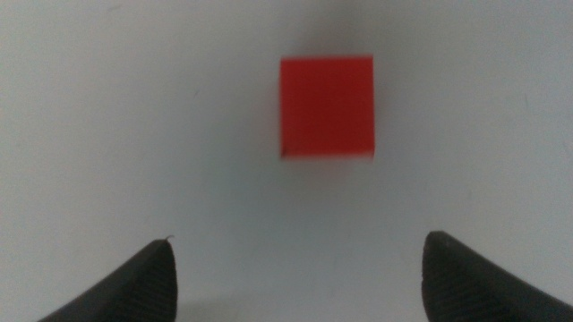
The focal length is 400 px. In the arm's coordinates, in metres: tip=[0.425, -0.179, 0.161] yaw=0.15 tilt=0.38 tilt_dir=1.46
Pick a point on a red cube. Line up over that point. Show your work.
Red cube: at (327, 83)
Going straight down, the gripper lands at: (272, 210)
Gap right in the picture ≈ 0.028 m
Gap up in the picture ≈ 0.071 m
Picture right, in the arm's axes = (cos(yaw), sin(yaw)) = (cos(0.15), sin(0.15)) = (0.989, 0.149)
Picture up, in the arm's axes = (-sin(yaw), cos(yaw)) = (-0.149, 0.989)
Move = gap right * picture right + gap up * picture up = 0.028 * (0.989, 0.149) + 0.071 * (-0.149, 0.989) = (0.017, 0.074) m
Target = tip + move = (0.425, -0.179) + (0.017, 0.074) = (0.442, -0.105) m
Distance to move = sqrt(0.017^2 + 0.074^2) = 0.076 m
Lined up to begin with (within 0.02 m)? 0.076 >= 0.02, so no
